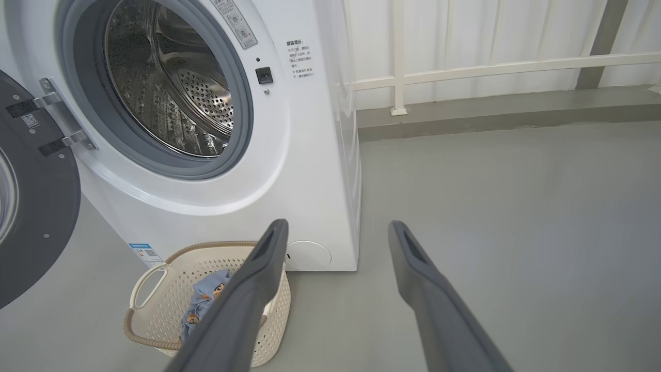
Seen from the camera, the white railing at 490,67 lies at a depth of 100 centimeters.
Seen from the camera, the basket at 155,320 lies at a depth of 48 centimeters.
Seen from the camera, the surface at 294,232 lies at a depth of 52 centimeters.
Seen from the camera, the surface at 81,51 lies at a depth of 39 centimeters.
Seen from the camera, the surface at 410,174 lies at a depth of 88 centimeters.
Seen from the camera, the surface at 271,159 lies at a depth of 44 centimeters.
